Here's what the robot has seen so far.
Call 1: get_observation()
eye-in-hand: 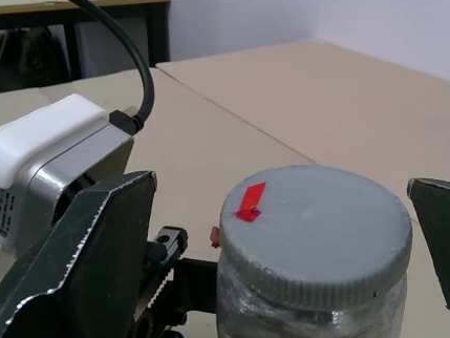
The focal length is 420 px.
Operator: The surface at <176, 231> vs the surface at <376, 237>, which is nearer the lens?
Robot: The surface at <376, 237>
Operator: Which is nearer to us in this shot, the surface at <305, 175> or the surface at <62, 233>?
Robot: The surface at <62, 233>
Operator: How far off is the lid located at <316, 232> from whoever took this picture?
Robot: 9.0 centimetres
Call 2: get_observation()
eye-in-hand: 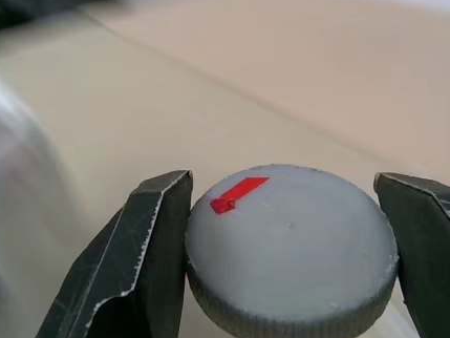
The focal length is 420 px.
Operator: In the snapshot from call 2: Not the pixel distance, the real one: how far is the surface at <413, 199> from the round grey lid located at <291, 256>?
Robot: 2.8 centimetres
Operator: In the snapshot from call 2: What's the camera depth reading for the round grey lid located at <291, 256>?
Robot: 8.3 centimetres
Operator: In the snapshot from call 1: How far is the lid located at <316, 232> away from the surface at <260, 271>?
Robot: 1.5 centimetres
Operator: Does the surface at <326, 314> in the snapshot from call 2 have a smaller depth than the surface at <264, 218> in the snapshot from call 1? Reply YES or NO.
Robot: YES
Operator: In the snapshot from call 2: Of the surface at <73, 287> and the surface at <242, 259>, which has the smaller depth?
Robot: The surface at <73, 287>
